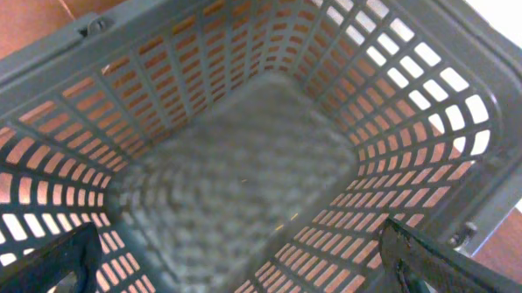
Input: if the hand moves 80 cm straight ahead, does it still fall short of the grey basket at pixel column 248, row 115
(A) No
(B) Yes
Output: A
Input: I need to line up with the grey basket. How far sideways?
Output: right 0.9 cm
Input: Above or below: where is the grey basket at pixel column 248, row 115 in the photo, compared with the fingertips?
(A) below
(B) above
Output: B
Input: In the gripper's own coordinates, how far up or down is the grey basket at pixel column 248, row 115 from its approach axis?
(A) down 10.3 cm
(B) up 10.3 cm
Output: A
